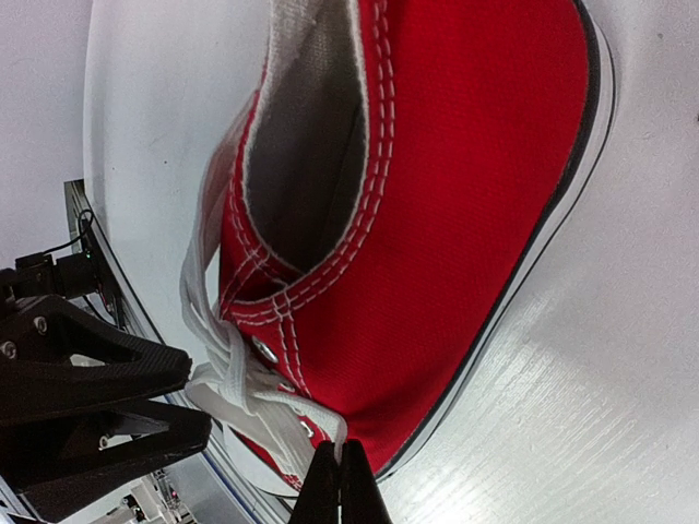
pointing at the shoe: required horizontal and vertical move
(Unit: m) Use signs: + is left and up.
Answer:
-0.010, +0.078
